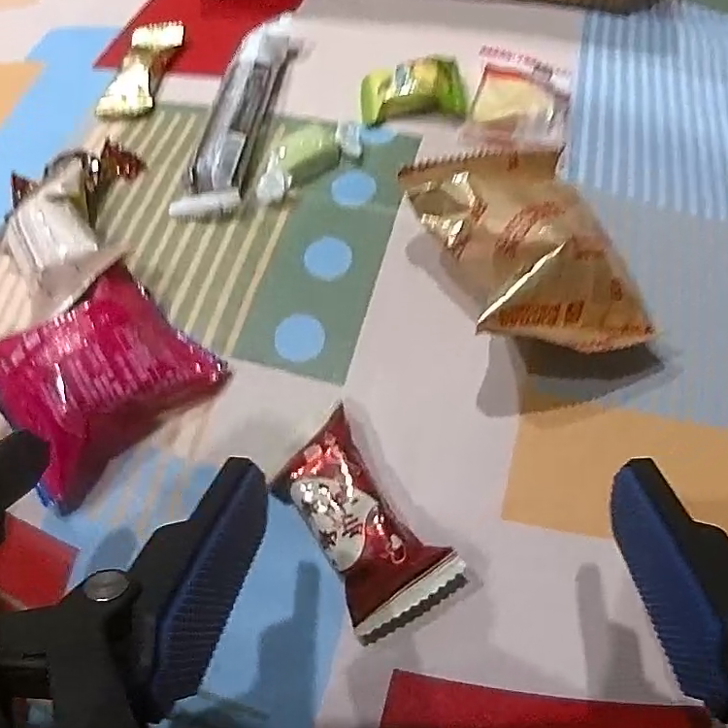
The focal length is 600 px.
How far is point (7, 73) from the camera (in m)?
0.259
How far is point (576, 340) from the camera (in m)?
0.169
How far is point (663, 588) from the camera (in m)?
0.082
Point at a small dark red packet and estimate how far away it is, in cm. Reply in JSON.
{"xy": [363, 518], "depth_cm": 14.8}
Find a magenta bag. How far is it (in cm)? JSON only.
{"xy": [101, 373], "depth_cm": 15.8}
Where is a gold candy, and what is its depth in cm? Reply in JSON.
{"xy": [140, 72], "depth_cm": 24.2}
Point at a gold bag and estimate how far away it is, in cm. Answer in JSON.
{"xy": [528, 247], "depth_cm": 16.7}
